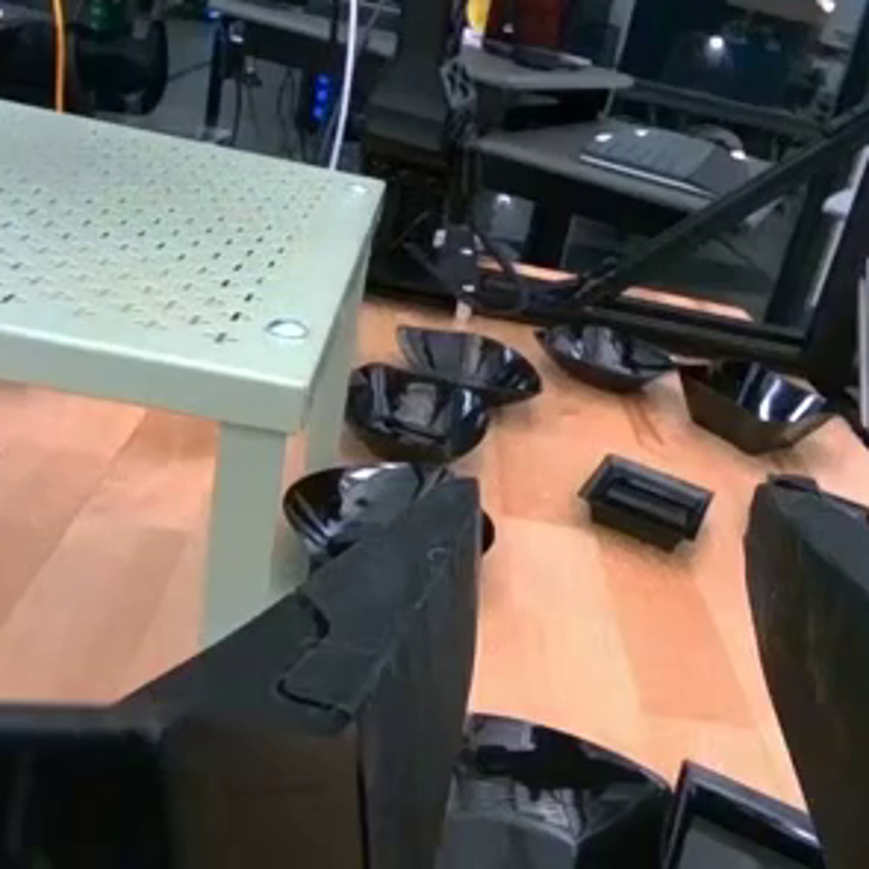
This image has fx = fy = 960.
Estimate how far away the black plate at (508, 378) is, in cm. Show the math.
True size ≈ 10.2 cm
Edge pixels: (398, 332), (537, 391)
Size in pixels = √((537 − 398)² + (391 − 332)²) = 151 px
Depth = focal length × true size / size in pixels = 960 × 10.2 / 151 = 64.8 cm
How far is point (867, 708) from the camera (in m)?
0.074
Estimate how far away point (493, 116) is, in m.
1.094
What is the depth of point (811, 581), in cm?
8.5
